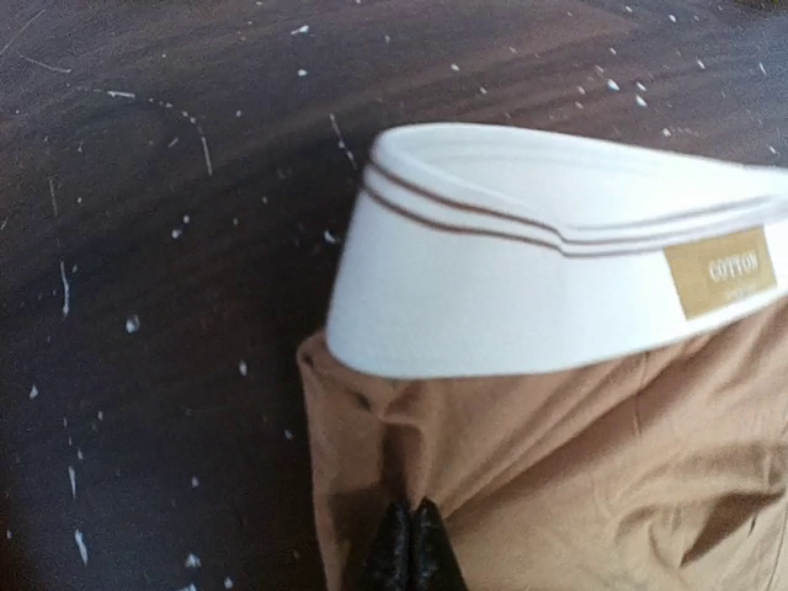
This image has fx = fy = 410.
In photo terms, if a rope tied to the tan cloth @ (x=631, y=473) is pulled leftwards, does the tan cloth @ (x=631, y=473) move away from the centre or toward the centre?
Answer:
toward the centre
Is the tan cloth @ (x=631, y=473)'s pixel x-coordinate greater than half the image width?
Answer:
yes
